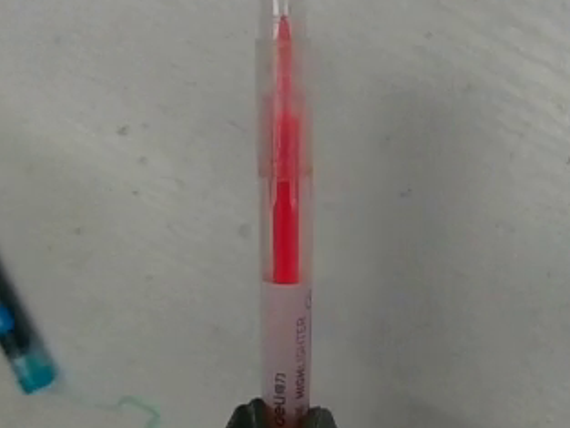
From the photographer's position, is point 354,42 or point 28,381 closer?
point 354,42

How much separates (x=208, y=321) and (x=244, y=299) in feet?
0.040

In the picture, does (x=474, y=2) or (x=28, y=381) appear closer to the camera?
(x=474, y=2)

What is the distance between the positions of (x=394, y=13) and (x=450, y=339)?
0.081m

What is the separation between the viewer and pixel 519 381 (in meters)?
0.178

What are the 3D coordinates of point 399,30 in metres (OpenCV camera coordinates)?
(0.027, -0.043, 0.174)

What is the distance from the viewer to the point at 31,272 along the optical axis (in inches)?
8.01

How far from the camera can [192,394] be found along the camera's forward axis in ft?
0.648

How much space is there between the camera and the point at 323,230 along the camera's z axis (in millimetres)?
184

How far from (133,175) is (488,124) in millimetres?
92

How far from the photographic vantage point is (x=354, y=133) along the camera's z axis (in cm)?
17.9

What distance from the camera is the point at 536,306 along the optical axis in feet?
0.573

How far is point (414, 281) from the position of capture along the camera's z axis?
18.1 cm

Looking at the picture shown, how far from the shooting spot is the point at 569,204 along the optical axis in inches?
6.71

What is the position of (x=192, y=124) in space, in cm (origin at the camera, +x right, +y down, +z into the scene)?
(-2.4, -2.3, 18.8)

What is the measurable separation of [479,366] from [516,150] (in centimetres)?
5.5

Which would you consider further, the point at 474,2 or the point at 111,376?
the point at 111,376
